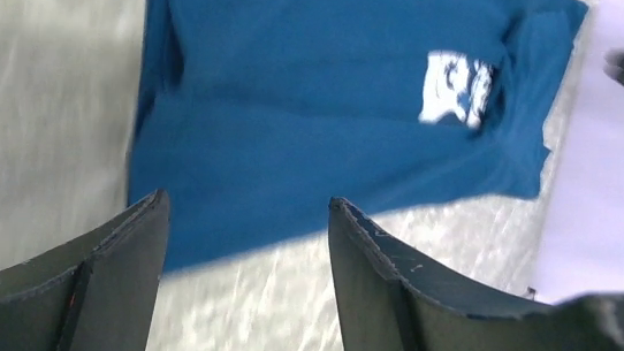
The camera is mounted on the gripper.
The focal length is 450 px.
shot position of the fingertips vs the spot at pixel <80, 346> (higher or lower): Higher
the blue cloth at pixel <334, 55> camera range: 29.6 cm
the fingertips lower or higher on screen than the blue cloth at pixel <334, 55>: Lower
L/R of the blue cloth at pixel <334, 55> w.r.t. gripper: Right
